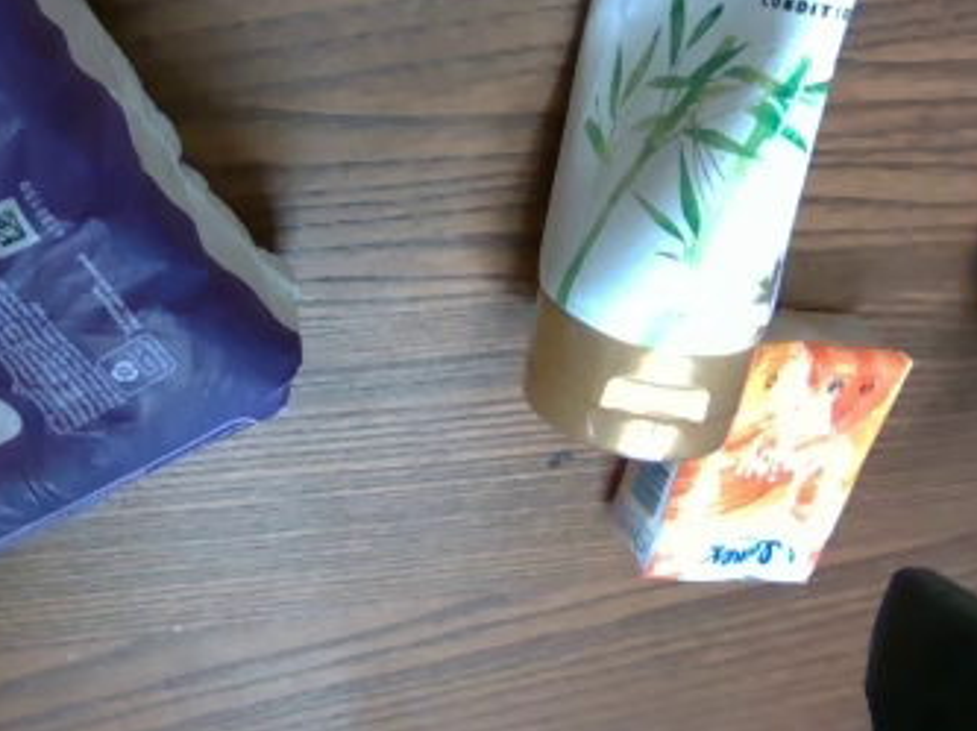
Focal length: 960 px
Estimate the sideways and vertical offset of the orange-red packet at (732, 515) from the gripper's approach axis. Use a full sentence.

The in-plane displacement from the gripper axis to the orange-red packet at (732, 515) amounts to 10.0cm to the right and 9.1cm down.

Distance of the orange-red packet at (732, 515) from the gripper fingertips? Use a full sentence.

From the end effector fingertips to the orange-red packet at (732, 515) it is 18.5cm.

